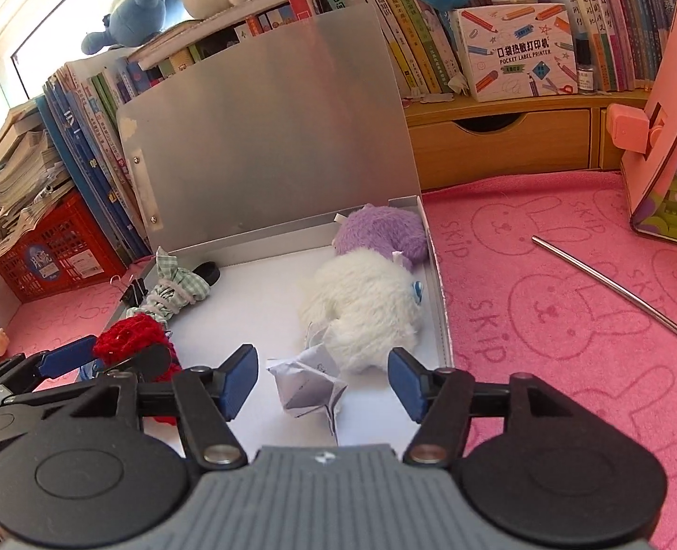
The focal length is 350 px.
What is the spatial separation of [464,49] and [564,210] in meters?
0.178

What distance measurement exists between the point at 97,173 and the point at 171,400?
0.406m

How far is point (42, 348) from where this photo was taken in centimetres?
35.4

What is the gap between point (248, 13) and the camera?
0.878 feet

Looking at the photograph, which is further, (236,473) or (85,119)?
(85,119)

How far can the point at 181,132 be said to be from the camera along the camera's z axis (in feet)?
1.067

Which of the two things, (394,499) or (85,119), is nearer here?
(394,499)

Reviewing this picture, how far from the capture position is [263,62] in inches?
11.15

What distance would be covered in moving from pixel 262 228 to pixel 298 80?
14.5 centimetres

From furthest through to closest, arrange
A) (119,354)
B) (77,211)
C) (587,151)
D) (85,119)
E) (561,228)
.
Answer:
1. (77,211)
2. (85,119)
3. (587,151)
4. (561,228)
5. (119,354)

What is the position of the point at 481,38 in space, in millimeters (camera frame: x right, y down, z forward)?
(134, -215, 251)

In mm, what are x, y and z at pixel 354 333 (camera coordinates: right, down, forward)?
(9, 34, 203)

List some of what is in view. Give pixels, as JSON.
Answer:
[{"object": "crumpled paper", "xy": [309, 383]}, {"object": "box", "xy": [436, 298]}]

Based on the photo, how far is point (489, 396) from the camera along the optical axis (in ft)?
0.276

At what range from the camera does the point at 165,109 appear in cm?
31.7

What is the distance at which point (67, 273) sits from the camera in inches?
17.62

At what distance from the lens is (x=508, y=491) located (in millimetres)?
44

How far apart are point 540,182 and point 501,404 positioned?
0.976 ft
